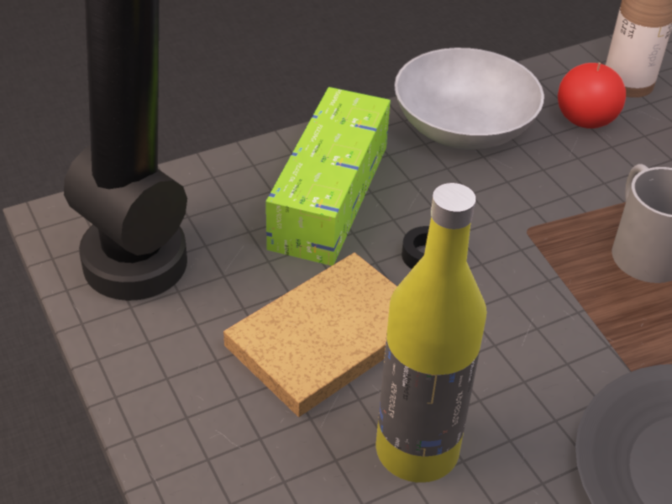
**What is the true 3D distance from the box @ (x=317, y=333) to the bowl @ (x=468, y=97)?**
456 millimetres

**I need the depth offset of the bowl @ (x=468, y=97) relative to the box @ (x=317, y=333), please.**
313 millimetres

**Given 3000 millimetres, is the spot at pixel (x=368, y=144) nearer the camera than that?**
yes

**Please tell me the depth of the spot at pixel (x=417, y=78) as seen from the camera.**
1302 millimetres

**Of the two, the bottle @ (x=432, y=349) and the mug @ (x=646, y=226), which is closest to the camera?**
the bottle

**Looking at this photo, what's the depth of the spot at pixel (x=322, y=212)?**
1060 millimetres

